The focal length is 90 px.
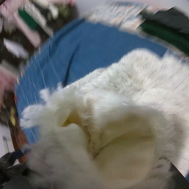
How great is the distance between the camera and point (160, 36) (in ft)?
0.792

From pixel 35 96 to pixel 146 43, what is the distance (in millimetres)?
555

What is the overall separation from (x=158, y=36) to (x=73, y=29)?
641 millimetres

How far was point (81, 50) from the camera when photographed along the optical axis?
0.373m

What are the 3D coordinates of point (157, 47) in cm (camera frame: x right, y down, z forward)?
(22.7, -17.5, 23.3)

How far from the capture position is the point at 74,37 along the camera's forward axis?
49.1 centimetres

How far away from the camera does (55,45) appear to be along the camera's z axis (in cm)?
57.8

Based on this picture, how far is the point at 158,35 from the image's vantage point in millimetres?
247

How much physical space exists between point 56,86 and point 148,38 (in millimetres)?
424

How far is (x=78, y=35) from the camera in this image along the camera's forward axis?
48.8 cm

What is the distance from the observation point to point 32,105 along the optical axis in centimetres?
37.1

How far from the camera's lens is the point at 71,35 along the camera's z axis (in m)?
0.530

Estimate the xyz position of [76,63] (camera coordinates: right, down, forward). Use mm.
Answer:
(-72, -126, 341)

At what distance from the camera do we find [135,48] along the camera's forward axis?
264 mm

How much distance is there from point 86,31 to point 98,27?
0.272 feet

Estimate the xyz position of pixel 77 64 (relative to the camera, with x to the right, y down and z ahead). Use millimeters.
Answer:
(-68, -119, 336)

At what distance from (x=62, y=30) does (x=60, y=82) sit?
0.709 m

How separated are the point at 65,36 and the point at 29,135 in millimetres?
697
